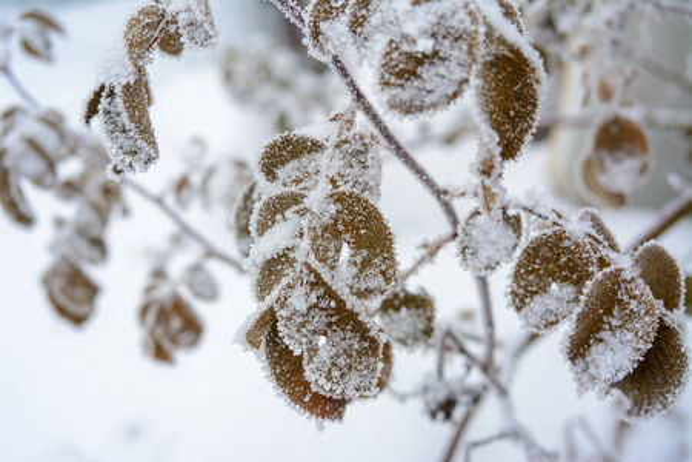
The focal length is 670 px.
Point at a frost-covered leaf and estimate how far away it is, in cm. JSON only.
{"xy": [329, 338], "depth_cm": 13.7}
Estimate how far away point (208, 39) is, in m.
0.145
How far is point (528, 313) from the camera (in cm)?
15.4
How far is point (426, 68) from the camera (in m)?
0.121
